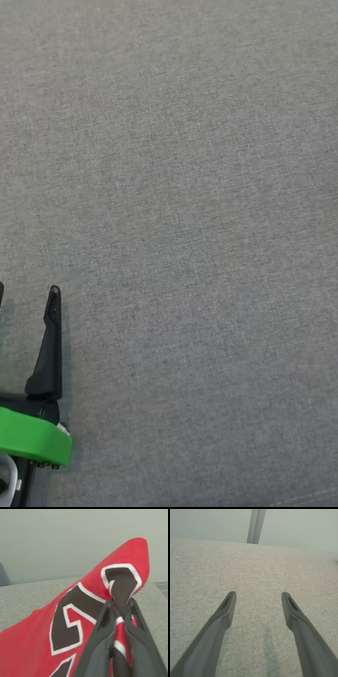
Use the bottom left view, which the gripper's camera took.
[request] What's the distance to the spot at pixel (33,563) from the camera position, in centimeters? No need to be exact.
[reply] Roughly 65 centimeters
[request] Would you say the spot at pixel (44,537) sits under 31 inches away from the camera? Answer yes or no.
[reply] Yes
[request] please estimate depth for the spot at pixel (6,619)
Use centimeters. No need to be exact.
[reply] Roughly 32 centimeters
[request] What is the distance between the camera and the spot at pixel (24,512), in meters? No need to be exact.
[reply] Roughly 0.53 meters
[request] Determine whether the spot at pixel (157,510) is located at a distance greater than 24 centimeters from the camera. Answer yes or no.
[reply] Yes
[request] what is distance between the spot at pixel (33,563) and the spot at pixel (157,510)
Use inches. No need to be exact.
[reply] Roughly 18 inches
